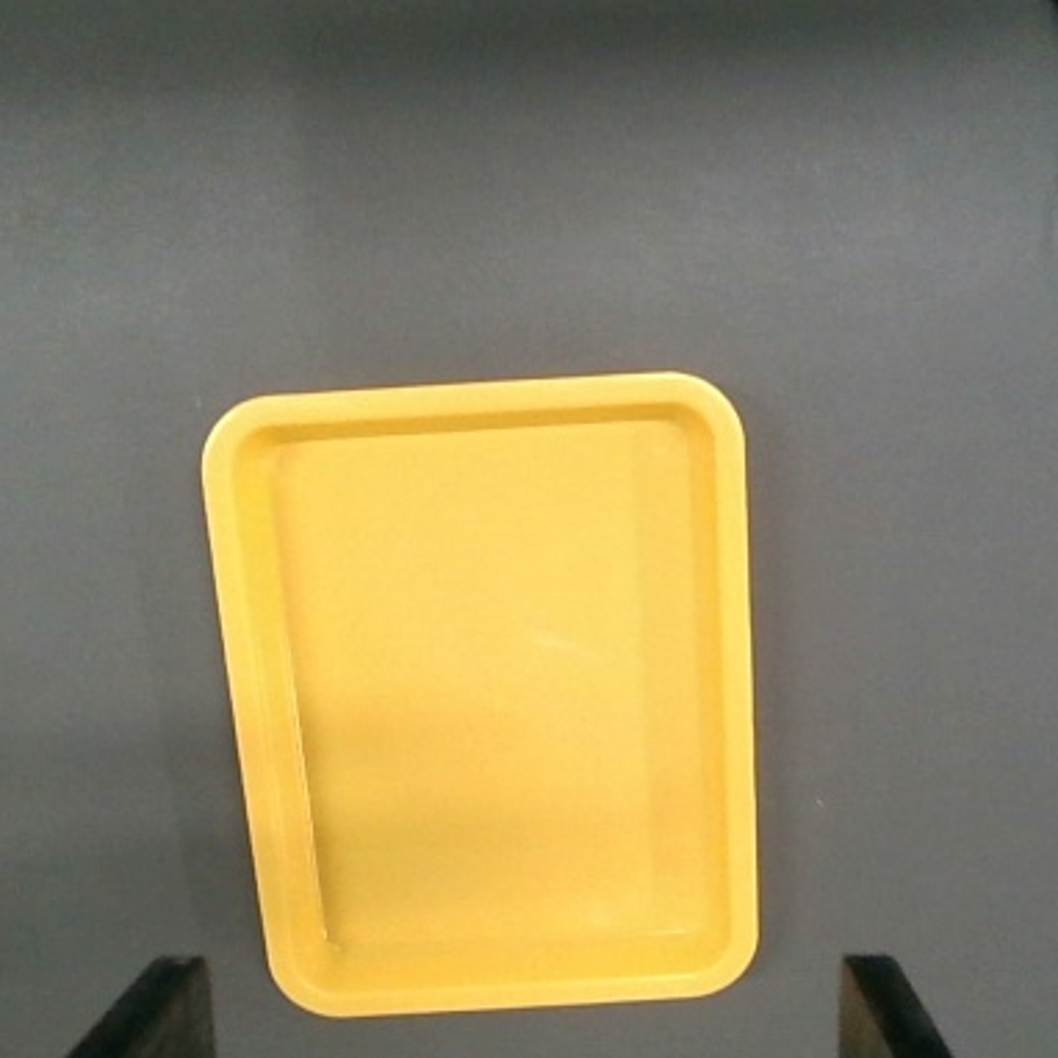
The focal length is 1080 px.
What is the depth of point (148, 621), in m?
0.573
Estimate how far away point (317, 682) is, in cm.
57.7
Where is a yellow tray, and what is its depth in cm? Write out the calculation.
Position in the image: (488, 696)
Edges: (469, 385), (509, 1010)
Size in the image = sqrt((509 - 469)^2 + (1010 - 385)^2) = 626 px
True size: about 33.6 cm
Distance from the camera = focal length * true size / size in the image = 1080 * 33.6 / 626 = 58.0 cm
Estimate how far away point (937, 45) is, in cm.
51.2
